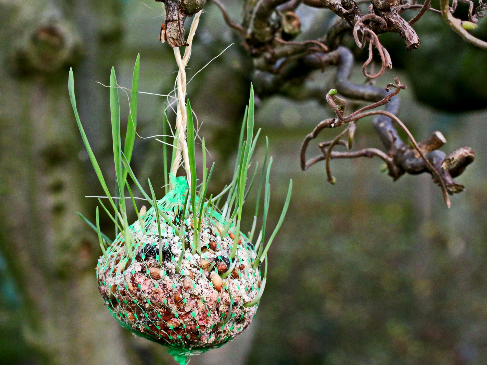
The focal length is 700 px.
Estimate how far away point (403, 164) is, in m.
0.348
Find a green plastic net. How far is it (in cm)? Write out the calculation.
Location: (178, 281)
Edge pixels: (118, 234), (245, 326)
Span in the image = √((245 - 118)² + (326 - 234)²) = 157 px
True span ≈ 6.5 cm
Distance = focal length × true span / span in the image = 700 × 6.5 / 157 = 29.0 cm
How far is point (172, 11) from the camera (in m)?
0.271
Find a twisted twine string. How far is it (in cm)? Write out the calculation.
Location: (182, 102)
Edge pixels: (175, 173), (200, 10)
Span in the image = √((200 - 175)² + (173 - 10)²) = 165 px
True span ≈ 6.8 cm
Distance = focal length × true span / span in the image = 700 × 6.8 / 165 = 28.8 cm
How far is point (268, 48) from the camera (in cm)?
39.3
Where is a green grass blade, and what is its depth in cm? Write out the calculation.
Location: (86, 140)
Edge pixels: (69, 68), (115, 210)
Span in the image = √((115 - 69)² + (210 - 68)²) = 149 px
True span ≈ 6.0 cm
Distance = focal length × true span / span in the image = 700 × 6.0 / 149 = 28.2 cm
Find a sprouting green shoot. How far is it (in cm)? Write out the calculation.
Location: (192, 168)
Edge pixels: (189, 101), (194, 251)
Span in the image = √((194 - 189)² + (251 - 101)²) = 150 px
True span ≈ 5.9 cm
Distance = focal length × true span / span in the image = 700 × 5.9 / 150 = 27.5 cm
